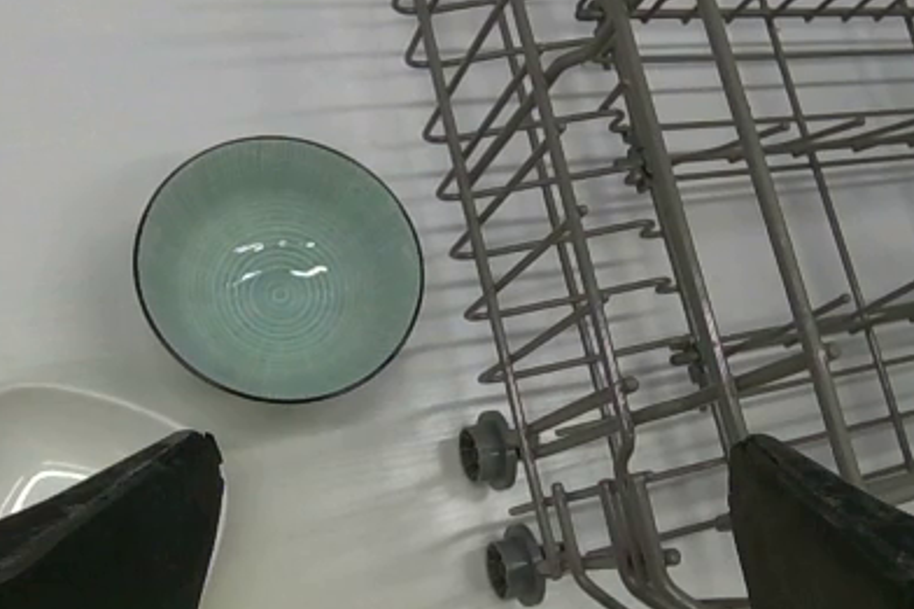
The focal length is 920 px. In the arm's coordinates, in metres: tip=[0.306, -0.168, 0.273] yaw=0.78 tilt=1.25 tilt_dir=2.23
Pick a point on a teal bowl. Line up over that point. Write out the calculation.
Teal bowl: pixel (278, 269)
Where the gripper would land: (287, 586)
Error right in the image ~ -0.018 m
Error up in the image ~ 0.129 m
Image right, in the arm's axes = (cos(yaw), sin(yaw)) = (cos(0.78), sin(0.78)) = (0.711, 0.703)
Image up, in the arm's axes = (-sin(yaw), cos(yaw)) = (-0.703, 0.711)
Move = error right * image right + error up * image up = -0.018 * (0.711, 0.703) + 0.129 * (-0.703, 0.711) = (-0.103, 0.079) m
Goal = tip + move = (0.306, -0.168) + (-0.103, 0.079) = (0.203, -0.089) m
Length of the move = sqrt((-0.103)**2 + 0.079**2) = 0.130 m
Lined up before moving (within 0.02 m)? 0.130 >= 0.02, so no
